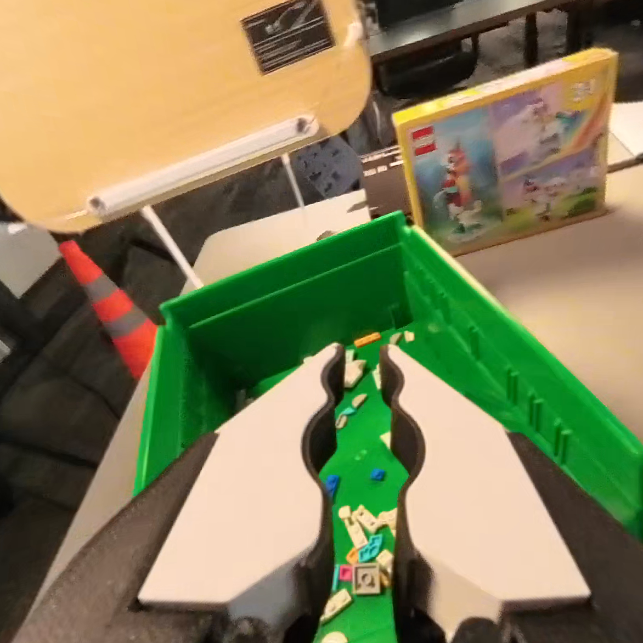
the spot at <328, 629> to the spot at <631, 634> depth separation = 0.173 m
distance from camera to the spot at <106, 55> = 0.419 m
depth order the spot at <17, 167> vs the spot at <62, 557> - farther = the spot at <17, 167>
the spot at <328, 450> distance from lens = 0.102 m
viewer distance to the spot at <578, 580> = 0.057 m
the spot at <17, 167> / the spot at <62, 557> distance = 0.327 m
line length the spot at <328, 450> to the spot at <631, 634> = 0.067 m
